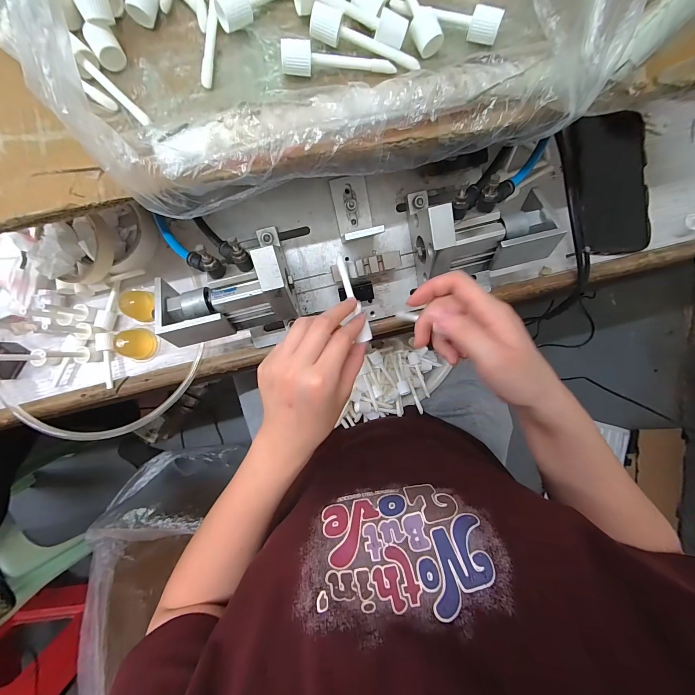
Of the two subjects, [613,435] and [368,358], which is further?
[613,435]

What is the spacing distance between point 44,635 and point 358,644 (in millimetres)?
1534

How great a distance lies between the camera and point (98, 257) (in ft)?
1.074

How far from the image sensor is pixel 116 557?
65.3 centimetres

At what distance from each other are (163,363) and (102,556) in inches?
23.65

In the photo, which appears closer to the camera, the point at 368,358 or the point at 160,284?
the point at 160,284

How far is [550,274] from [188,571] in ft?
1.624

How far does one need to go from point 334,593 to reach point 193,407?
100.3 cm

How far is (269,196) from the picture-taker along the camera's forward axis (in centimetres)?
30.5

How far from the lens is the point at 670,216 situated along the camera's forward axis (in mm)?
363

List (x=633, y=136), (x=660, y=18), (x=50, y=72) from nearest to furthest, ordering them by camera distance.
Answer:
(x=50, y=72) < (x=660, y=18) < (x=633, y=136)

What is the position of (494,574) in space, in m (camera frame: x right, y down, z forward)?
(0.088, 0.137, 0.184)

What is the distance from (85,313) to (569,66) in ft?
1.624

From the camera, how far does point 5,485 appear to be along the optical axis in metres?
0.634

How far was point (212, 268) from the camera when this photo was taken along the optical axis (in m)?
0.262

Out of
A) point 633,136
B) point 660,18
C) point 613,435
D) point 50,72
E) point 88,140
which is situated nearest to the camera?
point 50,72

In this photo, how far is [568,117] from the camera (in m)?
0.215

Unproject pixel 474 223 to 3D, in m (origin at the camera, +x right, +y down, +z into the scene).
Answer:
(0.114, -0.111, 0.274)

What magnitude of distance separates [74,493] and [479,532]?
60.33 inches

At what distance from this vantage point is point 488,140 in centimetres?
22.8

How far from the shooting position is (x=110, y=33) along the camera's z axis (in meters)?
0.220

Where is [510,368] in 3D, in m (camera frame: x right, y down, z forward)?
(0.111, 0.015, 0.208)

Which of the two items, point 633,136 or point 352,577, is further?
point 633,136
